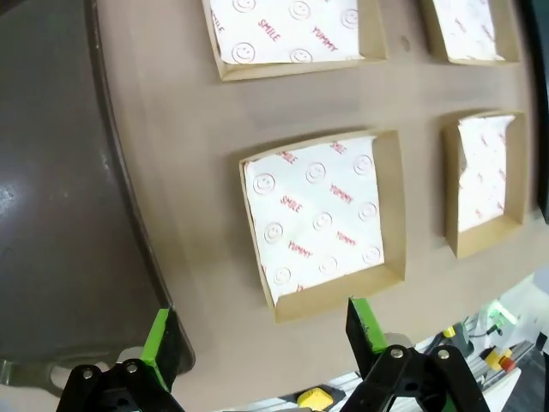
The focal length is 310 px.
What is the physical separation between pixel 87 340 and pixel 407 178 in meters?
0.352

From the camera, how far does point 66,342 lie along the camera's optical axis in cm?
24.5

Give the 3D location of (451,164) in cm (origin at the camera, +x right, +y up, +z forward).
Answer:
(17.3, 4.5, 26.7)

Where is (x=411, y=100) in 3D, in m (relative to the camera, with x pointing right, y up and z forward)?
(0.127, 0.101, 0.256)

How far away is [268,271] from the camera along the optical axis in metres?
0.268

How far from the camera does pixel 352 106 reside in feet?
0.807

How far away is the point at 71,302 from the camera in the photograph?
236mm

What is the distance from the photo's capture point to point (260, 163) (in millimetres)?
237

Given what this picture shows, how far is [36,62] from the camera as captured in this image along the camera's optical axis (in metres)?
0.176

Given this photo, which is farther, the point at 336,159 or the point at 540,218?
the point at 540,218

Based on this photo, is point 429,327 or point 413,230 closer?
point 413,230

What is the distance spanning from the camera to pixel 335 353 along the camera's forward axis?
0.319 metres

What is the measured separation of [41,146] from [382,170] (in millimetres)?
288

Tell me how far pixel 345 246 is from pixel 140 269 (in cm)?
18.4

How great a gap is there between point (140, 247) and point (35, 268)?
0.364 feet

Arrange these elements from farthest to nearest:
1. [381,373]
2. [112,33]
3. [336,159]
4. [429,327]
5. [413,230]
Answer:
[429,327]
[413,230]
[336,159]
[112,33]
[381,373]

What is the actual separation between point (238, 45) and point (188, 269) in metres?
0.187

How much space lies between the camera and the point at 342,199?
0.267 meters

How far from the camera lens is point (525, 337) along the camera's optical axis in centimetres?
50.1

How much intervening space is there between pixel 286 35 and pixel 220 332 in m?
0.268

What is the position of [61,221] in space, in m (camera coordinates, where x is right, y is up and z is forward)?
(-0.176, -0.009, 0.215)

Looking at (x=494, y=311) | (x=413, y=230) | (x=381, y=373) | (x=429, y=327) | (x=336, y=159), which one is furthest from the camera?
(x=494, y=311)

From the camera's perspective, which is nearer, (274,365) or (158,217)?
(158,217)
